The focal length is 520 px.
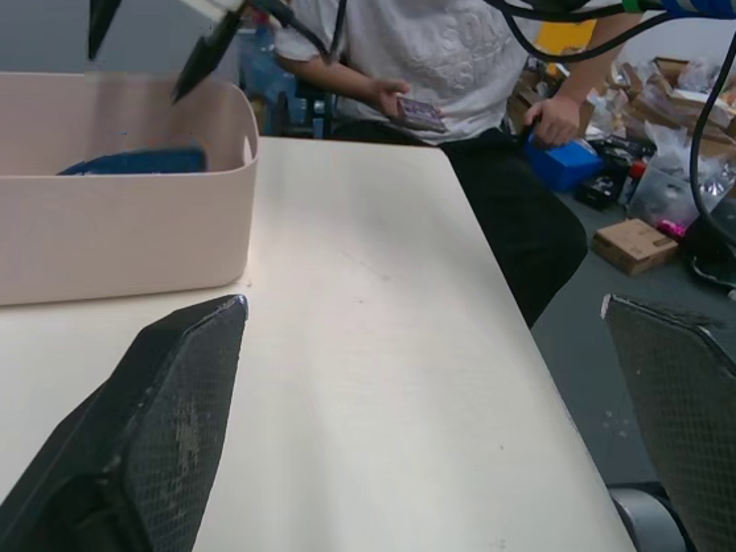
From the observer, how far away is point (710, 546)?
0.228 feet

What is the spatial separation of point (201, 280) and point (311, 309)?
3.09 inches

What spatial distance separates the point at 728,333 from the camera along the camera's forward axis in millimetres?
71

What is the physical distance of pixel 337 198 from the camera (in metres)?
0.499

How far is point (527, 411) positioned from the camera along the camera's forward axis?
0.319 metres

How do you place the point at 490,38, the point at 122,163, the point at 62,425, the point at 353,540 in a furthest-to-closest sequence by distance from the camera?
the point at 490,38 → the point at 122,163 → the point at 353,540 → the point at 62,425

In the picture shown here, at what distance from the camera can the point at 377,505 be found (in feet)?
0.872

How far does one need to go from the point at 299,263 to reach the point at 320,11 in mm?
682

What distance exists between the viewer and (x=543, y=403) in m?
0.326

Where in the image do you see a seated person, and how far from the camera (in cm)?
(419,36), 90.0 cm

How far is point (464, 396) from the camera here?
0.324m

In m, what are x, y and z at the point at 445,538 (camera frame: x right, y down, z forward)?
(0.038, 0.128, 0.255)

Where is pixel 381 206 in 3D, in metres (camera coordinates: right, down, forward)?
(0.013, -0.066, 0.496)

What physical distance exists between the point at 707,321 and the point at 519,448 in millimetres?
245

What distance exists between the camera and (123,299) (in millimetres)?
361

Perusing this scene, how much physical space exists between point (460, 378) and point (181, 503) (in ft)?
0.925

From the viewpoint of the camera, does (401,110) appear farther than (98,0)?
Yes

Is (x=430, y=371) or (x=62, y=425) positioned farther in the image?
(x=430, y=371)
